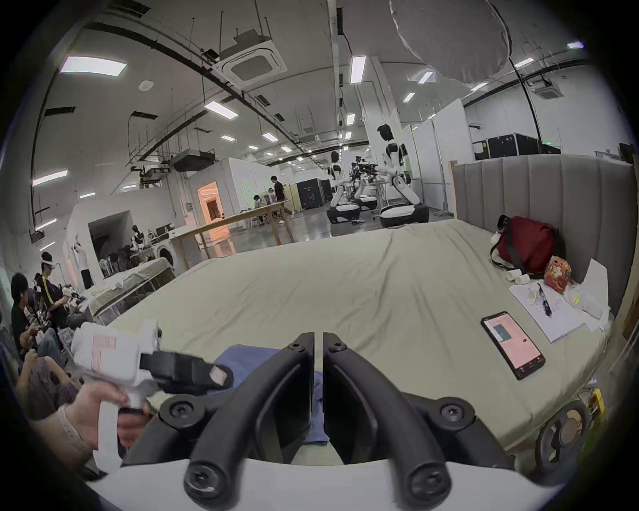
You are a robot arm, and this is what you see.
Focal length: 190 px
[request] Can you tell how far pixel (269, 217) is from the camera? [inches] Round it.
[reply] 83
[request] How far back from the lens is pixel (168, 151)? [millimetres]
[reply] 5188
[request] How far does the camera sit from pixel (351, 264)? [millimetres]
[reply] 727
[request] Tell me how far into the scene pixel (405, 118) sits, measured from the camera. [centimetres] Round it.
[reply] 656
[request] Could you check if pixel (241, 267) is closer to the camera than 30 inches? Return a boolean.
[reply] false
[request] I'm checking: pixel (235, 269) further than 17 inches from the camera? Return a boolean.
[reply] true
